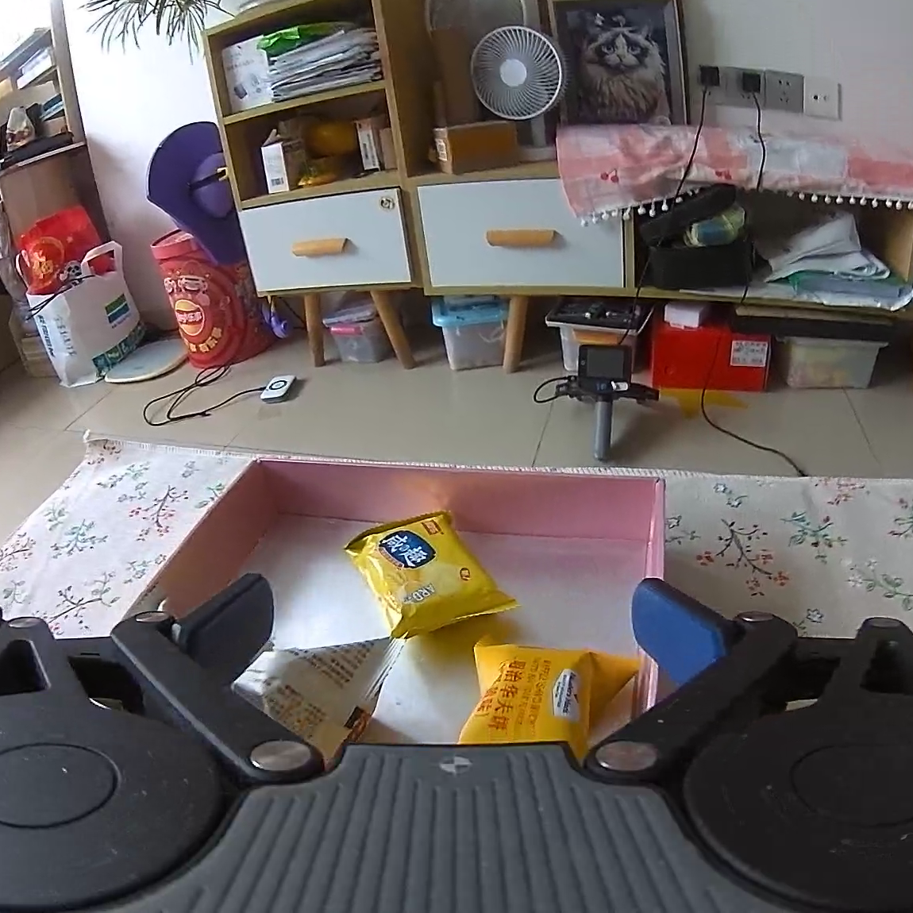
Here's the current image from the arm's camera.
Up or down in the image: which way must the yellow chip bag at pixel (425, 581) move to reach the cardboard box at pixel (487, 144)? Up.
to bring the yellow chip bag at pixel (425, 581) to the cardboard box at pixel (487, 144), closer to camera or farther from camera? Farther.
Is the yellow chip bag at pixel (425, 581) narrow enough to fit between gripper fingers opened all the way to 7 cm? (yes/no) Yes.
